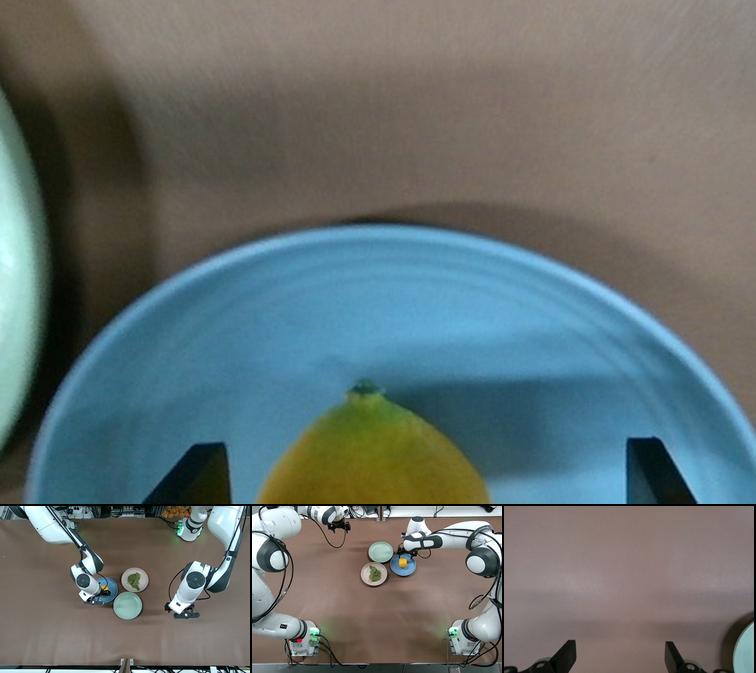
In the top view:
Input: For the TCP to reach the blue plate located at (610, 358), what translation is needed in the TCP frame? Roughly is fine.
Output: Right by 4 cm, then up by 2 cm, then forward by 0 cm.
